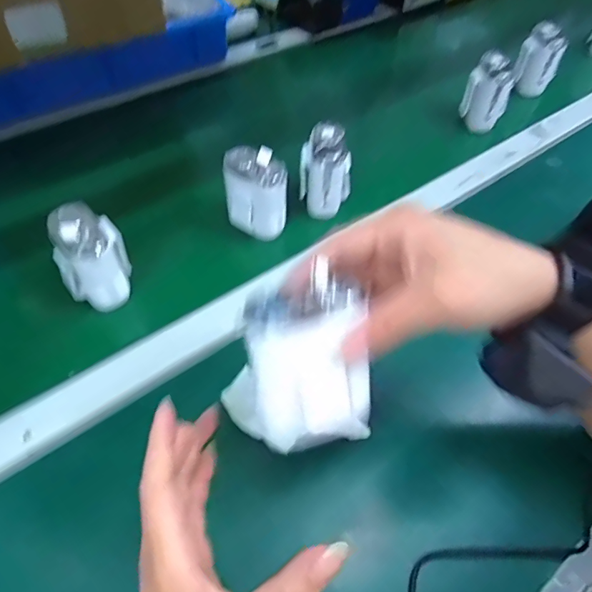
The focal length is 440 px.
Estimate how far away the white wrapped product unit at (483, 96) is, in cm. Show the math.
Opposite edges: (499, 51), (471, 132)
Actual size ≈ 12.2 cm
Size in the image = √((499 - 471)² + (132 - 51)²) = 86 px
Distance = focal length × actual size / size in the image = 440 × 12.2 / 86 = 62.4 cm
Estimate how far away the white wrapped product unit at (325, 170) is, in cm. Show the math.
Opposite edges: (327, 121), (322, 220)
Actual size ≈ 11.3 cm
Size in the image = √((327 - 322)² + (220 - 121)²) = 99 px
Distance = focal length × actual size / size in the image = 440 × 11.3 / 99 = 50.2 cm
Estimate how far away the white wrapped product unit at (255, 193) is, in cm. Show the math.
Opposite edges: (262, 145), (262, 241)
Actual size ≈ 10.3 cm
Size in the image = 241 - 145 = 96 px
Distance = focal length × actual size / size in the image = 440 × 10.3 / 96 = 47.2 cm
